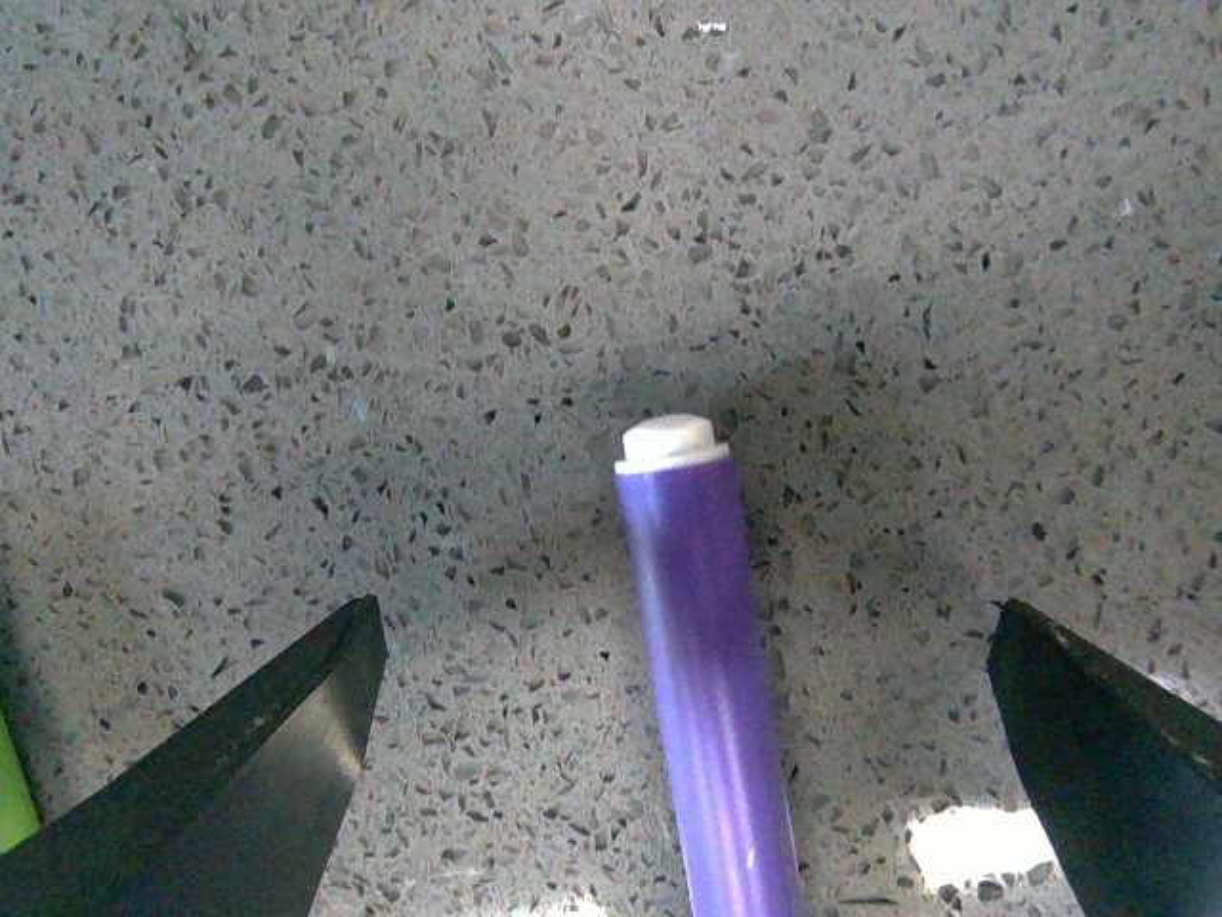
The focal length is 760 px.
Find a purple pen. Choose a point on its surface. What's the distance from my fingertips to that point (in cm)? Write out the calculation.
Where the fingertips would meet: pixel (678, 630), depth ~ 10.2 cm
Purple pen: pixel (705, 669), depth ~ 9.8 cm
Ahead = object depth - fingertip depth = 9.8 - 10.2 = -0.4 cm
Right of the fingertips ~ 0.3 cm
Down from the fingertips ~ 0.4 cm
Distance = sqrt(ahead**2 + right**2 + down**2) = sqrt((-0.4)**2 + 0.3**2 + 0.4**2) = 0.6 cm
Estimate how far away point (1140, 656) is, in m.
0.107
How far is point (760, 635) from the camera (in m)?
0.102
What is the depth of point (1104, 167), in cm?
10.3
